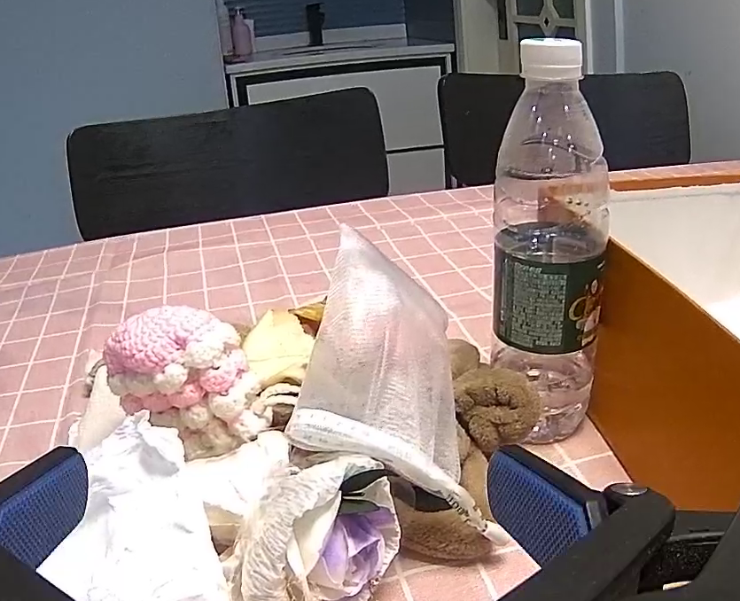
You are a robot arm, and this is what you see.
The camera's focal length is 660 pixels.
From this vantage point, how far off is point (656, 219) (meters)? 0.476
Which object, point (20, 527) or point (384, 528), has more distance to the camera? point (384, 528)
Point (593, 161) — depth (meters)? 0.319
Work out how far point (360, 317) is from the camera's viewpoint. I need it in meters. 0.331
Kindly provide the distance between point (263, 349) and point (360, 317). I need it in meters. 0.092
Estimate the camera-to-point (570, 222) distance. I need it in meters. 0.324
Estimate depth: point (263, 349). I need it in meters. 0.399
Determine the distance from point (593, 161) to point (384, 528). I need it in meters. 0.204
